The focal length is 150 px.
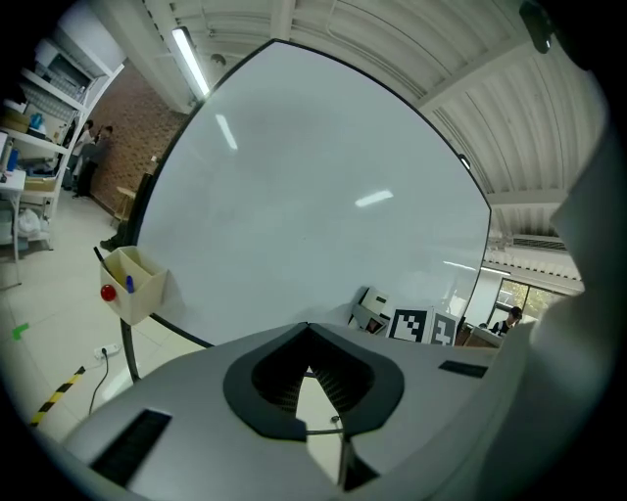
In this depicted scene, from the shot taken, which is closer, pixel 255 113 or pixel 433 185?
pixel 255 113

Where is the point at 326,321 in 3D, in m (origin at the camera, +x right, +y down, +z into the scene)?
(0.042, 0.185, 0.336)

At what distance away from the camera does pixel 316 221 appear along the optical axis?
305 millimetres

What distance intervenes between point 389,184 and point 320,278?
285mm

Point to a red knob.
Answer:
(108,292)

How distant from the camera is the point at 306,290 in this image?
317 millimetres

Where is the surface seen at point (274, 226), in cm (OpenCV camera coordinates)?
(-7.0, -3.8, 29.1)

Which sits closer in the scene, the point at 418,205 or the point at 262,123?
the point at 262,123

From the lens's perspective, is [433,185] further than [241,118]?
Yes

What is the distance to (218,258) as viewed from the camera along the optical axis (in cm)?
27.8

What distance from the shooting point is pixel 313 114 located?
0.277 meters

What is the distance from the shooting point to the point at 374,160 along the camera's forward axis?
31.5cm

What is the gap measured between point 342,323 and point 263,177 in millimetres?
383

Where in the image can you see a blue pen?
(128, 284)

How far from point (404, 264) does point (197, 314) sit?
534mm

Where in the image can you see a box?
[146, 296]

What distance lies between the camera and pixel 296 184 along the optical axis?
0.288m

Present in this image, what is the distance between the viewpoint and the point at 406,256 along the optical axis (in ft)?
1.175

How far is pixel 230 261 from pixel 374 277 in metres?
0.332

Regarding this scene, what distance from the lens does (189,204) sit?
0.834 ft
